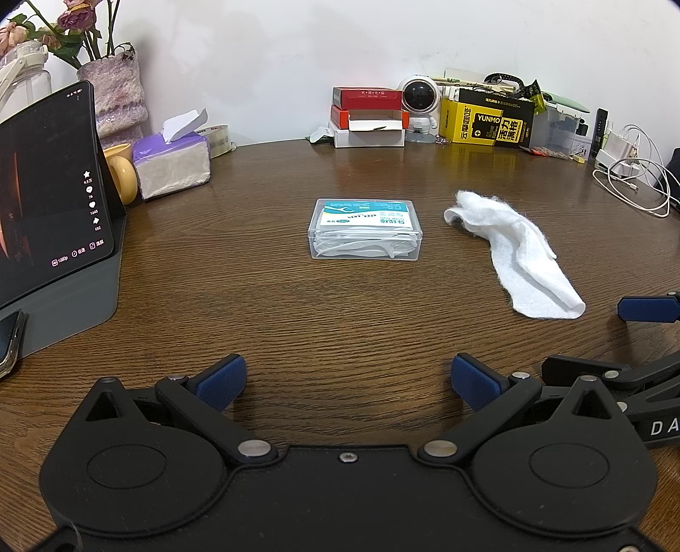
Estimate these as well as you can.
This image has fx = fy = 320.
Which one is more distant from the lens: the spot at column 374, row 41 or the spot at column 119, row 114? the spot at column 374, row 41
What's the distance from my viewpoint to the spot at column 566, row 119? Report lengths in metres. 0.488 m
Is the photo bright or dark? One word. Bright
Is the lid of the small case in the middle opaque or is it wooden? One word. Transparent
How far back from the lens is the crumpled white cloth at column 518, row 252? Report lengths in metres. 0.214 m
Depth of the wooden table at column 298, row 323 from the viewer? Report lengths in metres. 0.182 m
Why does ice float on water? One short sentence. Ice is less dense than liquid water.
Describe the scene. A dark brown wooden table stands against a white wall, with a clear plastic case and a piece of white fabric near the middle. A tablet, a tissue pack and a vase of flowers are on the left, while boxes, a white camera-like device and tangled cables sit towards the back and right. Black gripper parts with blue pads fill the bottom edge.
